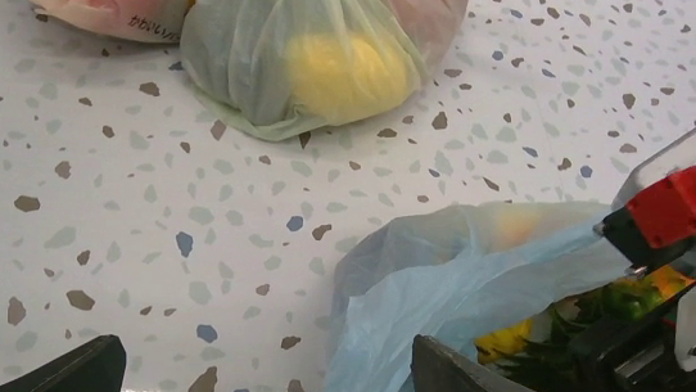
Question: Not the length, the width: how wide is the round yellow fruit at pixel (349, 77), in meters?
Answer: Roughly 0.067 meters.

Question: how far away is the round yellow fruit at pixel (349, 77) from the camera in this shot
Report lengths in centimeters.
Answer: I'd say 37.1 centimeters.

